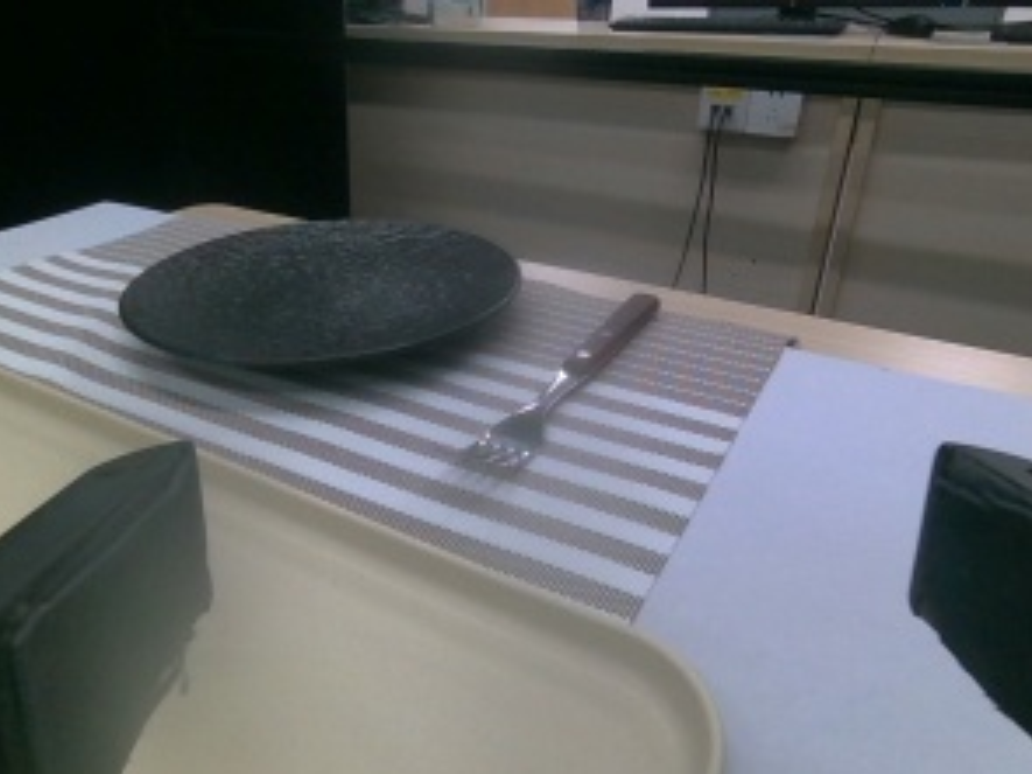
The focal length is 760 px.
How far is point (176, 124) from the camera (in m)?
1.106
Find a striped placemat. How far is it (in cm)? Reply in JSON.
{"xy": [358, 429], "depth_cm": 31.6}
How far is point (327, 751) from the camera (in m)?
0.181
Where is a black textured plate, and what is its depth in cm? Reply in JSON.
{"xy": [306, 292], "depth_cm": 42.7}
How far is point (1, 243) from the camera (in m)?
0.529
